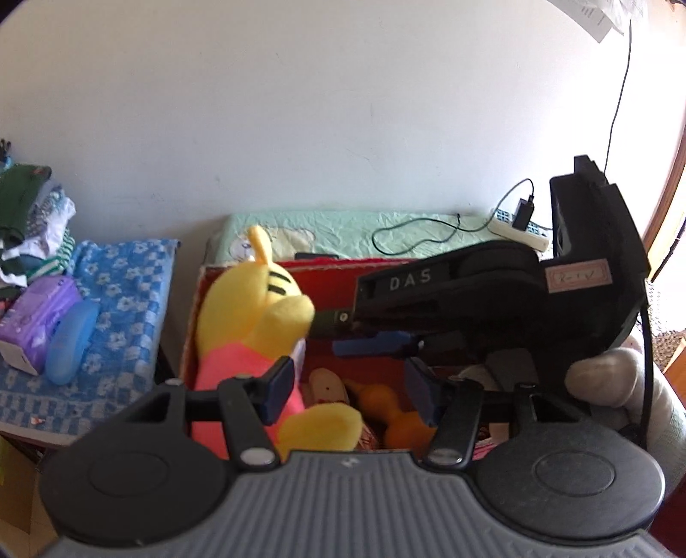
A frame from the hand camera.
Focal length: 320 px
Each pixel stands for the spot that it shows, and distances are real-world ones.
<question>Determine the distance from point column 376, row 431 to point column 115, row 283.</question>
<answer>Best guess: 45.7 cm.</answer>
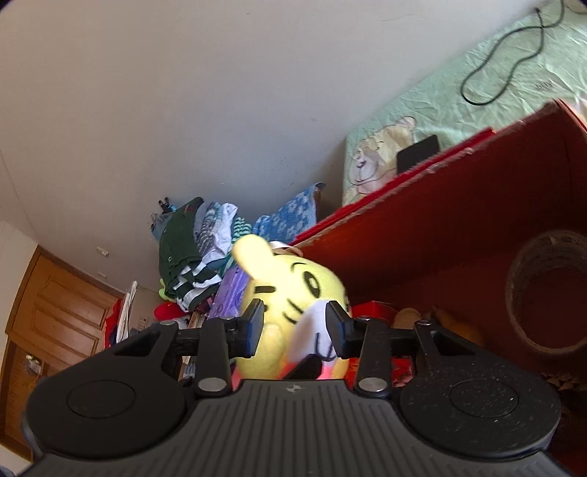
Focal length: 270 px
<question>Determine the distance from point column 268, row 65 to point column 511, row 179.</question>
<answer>Best guess: 47.4 cm.</answer>
